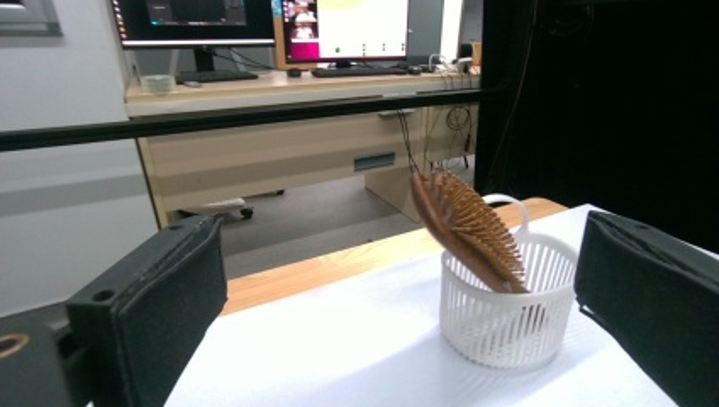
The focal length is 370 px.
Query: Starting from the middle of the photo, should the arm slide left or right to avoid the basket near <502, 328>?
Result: left
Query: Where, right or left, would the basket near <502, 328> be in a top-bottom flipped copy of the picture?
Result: right
